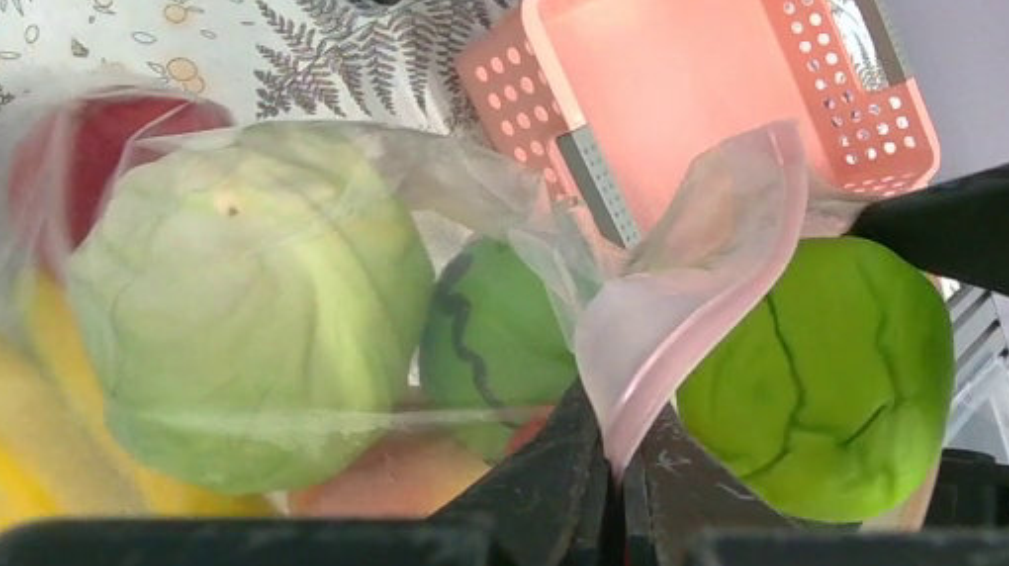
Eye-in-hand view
**Distance of the food @ (x=250, y=272) from the lens, in cm? No need to be exact.**
Roughly 21 centimetres.

**What gripper opening do I need for the food @ (x=250, y=272), in cm? No need to be exact.**
Roughly 9 centimetres.

